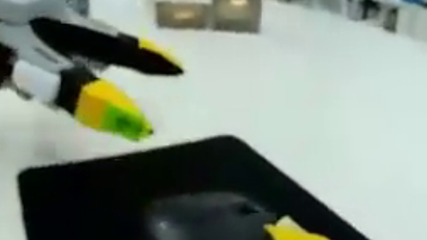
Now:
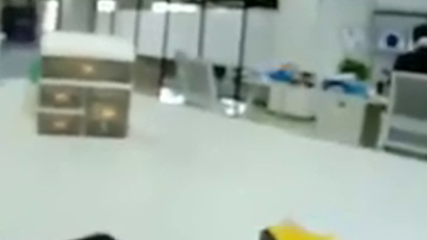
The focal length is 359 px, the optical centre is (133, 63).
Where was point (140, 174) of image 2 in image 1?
[278, 70]
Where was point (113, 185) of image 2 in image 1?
[245, 79]
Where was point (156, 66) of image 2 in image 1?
out of view
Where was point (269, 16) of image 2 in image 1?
out of view
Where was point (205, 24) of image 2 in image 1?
out of view
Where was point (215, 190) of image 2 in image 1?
[367, 93]
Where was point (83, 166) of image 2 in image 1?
[208, 58]
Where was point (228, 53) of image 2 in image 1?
out of view
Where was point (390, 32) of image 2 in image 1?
out of view
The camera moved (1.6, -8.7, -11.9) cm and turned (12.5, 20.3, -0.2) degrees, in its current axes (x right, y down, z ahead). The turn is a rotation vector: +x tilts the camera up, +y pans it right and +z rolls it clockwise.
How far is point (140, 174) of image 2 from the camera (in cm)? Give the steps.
Same point in image 1: (278, 70)
Lens distortion: too large to triangulate
Estimated depth ≈ 67.7 cm
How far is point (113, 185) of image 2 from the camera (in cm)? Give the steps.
Same point in image 1: (245, 79)
Lens distortion: too large to triangulate
Estimated depth ≈ 62.0 cm
